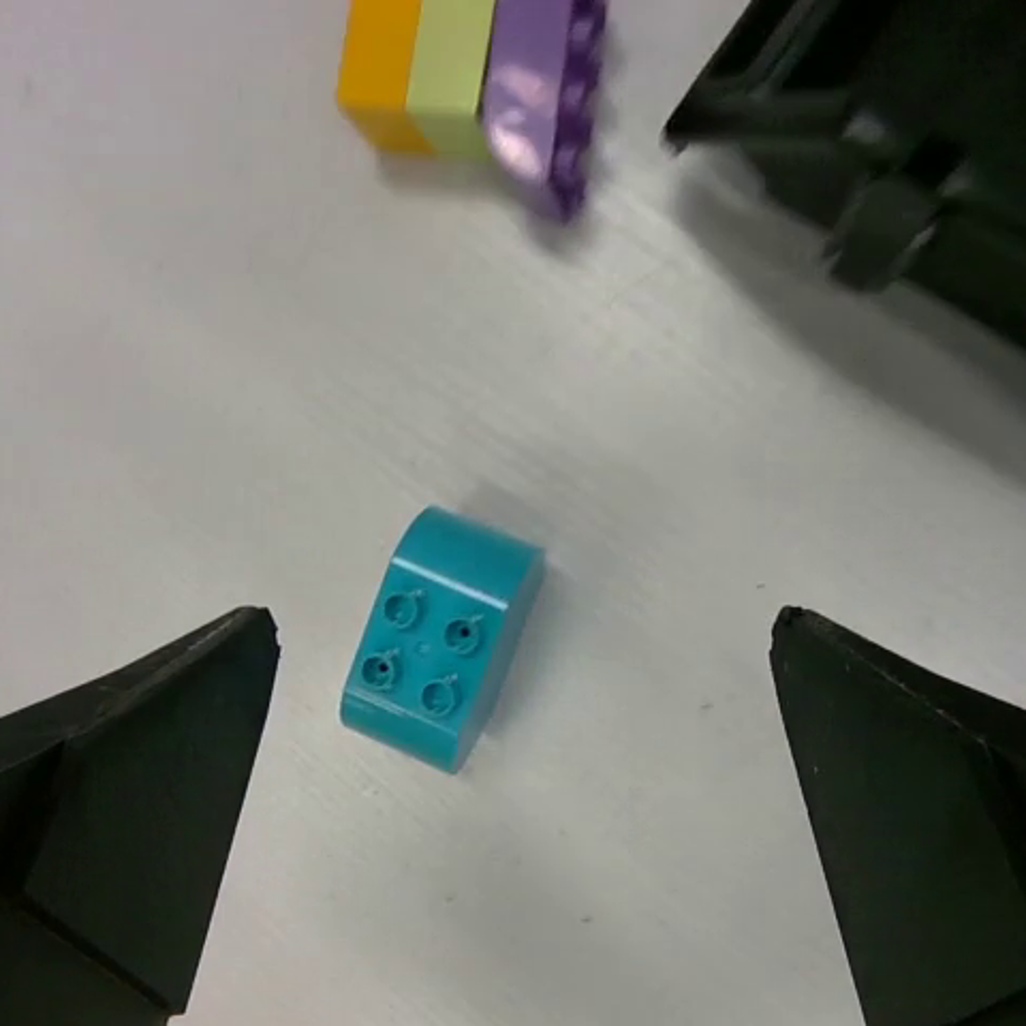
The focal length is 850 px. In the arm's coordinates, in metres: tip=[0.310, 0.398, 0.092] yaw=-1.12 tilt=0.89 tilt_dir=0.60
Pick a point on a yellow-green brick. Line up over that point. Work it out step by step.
Yellow-green brick: pixel (452, 73)
Spot straight below the gripper: (579, 592)
Offset right in the picture ≈ -0.026 m
Offset up in the picture ≈ 0.130 m
Picture right, in the arm's axes = (cos(yaw), sin(yaw)) = (cos(-1.12), sin(-1.12)) = (0.436, -0.900)
Picture up, in the arm's axes = (-sin(yaw), cos(yaw)) = (0.900, 0.436)
Move = offset right × picture right + offset up × picture up = -0.026 × (0.436, -0.900) + 0.130 × (0.900, 0.436) = (0.106, 0.080) m
Goal = tip + move = (0.310, 0.398) + (0.106, 0.080) = (0.416, 0.478) m
Length of the move = √(0.106² + 0.080²) = 0.133 m
Already lined up (within 0.02 m)? 0.133 ≥ 0.02, so no
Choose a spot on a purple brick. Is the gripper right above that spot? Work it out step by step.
Purple brick: pixel (543, 97)
Spot straight below the gripper: (579, 592)
Offset right in the picture ≈ -0.003 m
Offset up in the picture ≈ 0.123 m
Picture right, in the arm's axes = (cos(yaw), sin(yaw)) = (cos(-1.12), sin(-1.12)) = (0.436, -0.900)
Picture up, in the arm's axes = (-sin(yaw), cos(yaw)) = (0.900, 0.436)
Move = offset right × picture right + offset up × picture up = -0.003 × (0.436, -0.900) + 0.123 × (0.900, 0.436) = (0.109, 0.056) m
Goal = tip + move = (0.310, 0.398) + (0.109, 0.056) = (0.419, 0.454) m
Length of the move = √(0.109² + 0.056²) = 0.123 m
Lined up (within 0.02 m)? 0.123 ≥ 0.02, so no
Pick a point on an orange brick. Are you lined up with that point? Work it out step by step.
Orange brick: pixel (381, 65)
Spot straight below the gripper: (579, 592)
Offset right in the picture ≈ -0.045 m
Offset up in the picture ≈ 0.135 m
Picture right, in the arm's axes = (cos(yaw), sin(yaw)) = (cos(-1.12), sin(-1.12)) = (0.436, -0.900)
Picture up, in the arm's axes = (-sin(yaw), cos(yaw)) = (0.900, 0.436)
Move = offset right × picture right + offset up × picture up = -0.045 × (0.436, -0.900) + 0.135 × (0.900, 0.436) = (0.102, 0.099) m
Goal = tip + move = (0.310, 0.398) + (0.102, 0.099) = (0.412, 0.497) m
Length of the move = √(0.102² + 0.099²) = 0.142 m
Lined up (within 0.02 m)? 0.142 ≥ 0.02, so no
